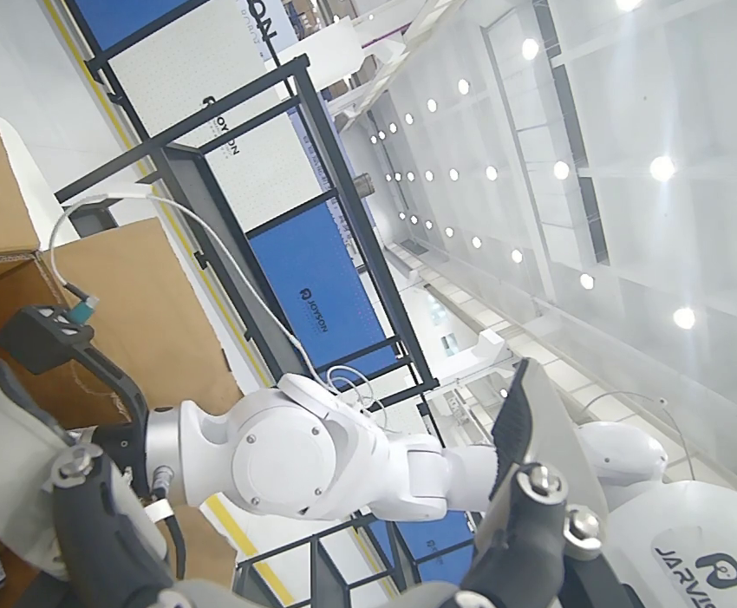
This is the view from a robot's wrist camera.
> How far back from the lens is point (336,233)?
The camera is separated from point (336,233) by 305.9 cm.
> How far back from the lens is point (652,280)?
The camera is separated from point (652,280) by 499.5 cm.
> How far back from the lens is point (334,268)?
The camera is separated from point (334,268) by 312.2 cm.
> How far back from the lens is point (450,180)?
The camera is separated from point (450,180) by 700.1 cm.
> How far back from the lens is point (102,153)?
The camera is separated from point (102,153) by 223.8 cm.
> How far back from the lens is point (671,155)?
The camera is separated from point (671,155) by 435.4 cm.
